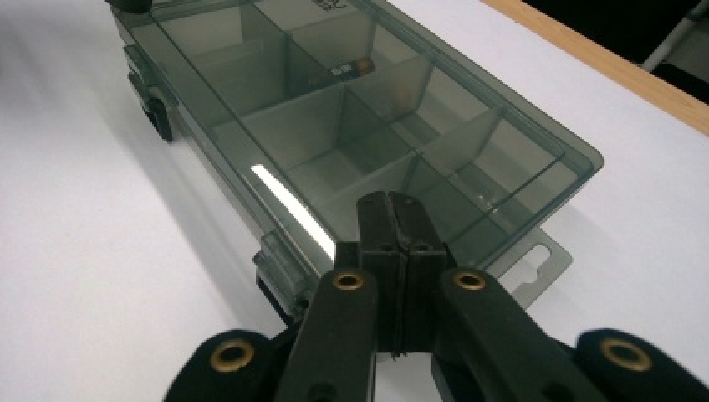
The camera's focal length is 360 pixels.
From the lens, the point at (663, 46) is about 48 in away.
The point at (547, 134) has a depth from the camera of 6 in.
Measured in 3D, the distance from the point at (450, 364) to the point at (186, 235) is 5 in.
Of the point at (341, 139) and the point at (395, 319), the one nearer the lens is the point at (395, 319).
Between the point at (574, 27) and the point at (450, 364), the one more in the foreground is the point at (450, 364).
The range from the camera to the point at (186, 235) is 6 in.
The Euclidean distance from the point at (547, 134) to the point at (574, 27) measures 79 in.
